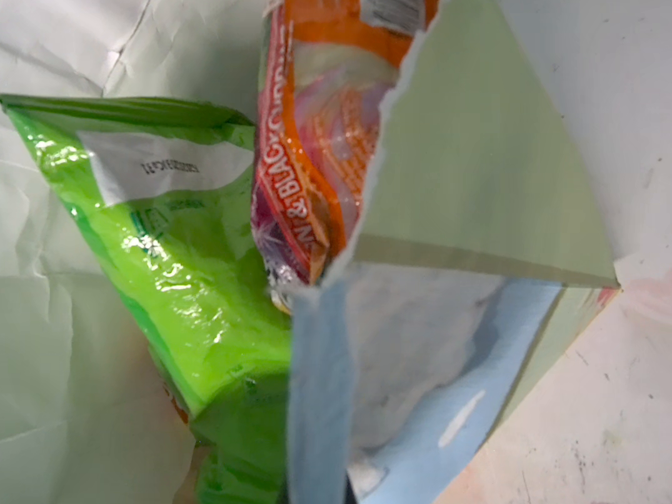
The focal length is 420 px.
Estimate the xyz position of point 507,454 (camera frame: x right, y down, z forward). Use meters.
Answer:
(0.116, 0.128, 0.308)

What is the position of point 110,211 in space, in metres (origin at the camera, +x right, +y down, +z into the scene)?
(-0.081, -0.014, 0.145)

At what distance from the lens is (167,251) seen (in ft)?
0.489

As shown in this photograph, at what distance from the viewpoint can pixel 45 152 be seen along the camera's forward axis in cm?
14.3

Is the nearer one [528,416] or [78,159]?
[78,159]

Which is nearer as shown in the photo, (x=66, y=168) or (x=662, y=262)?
(x=66, y=168)

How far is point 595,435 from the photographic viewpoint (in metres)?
0.287

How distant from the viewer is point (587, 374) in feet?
0.942

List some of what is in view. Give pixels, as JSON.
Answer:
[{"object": "pale-green side panel", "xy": [479, 126]}]

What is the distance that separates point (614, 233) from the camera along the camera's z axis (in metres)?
0.279

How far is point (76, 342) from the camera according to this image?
23.5 cm

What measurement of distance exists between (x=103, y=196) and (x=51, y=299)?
12.4cm

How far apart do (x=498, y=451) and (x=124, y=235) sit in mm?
281

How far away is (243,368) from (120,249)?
0.065 m

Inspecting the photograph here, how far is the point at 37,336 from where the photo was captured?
0.224 meters

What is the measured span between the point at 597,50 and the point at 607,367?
7.41 inches

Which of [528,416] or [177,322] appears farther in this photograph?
[528,416]

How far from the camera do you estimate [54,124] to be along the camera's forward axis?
14.6 centimetres
